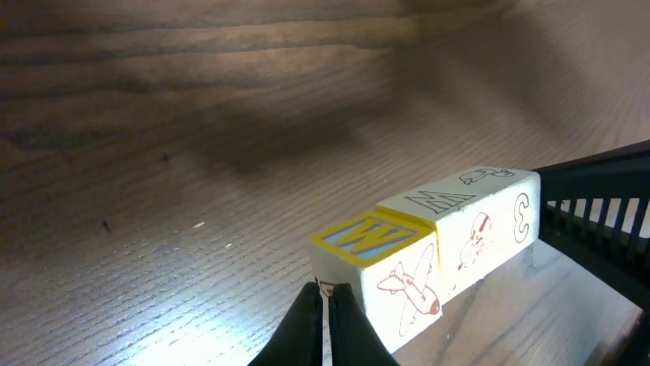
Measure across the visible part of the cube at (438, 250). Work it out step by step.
True span ≈ 3.7 cm
Edges: (409, 191), (458, 292)
Span in pixels = √((458 − 409)² + (292 − 191)²) = 112 px
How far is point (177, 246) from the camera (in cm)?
15.5
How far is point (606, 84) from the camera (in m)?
0.39
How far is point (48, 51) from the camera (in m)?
0.14
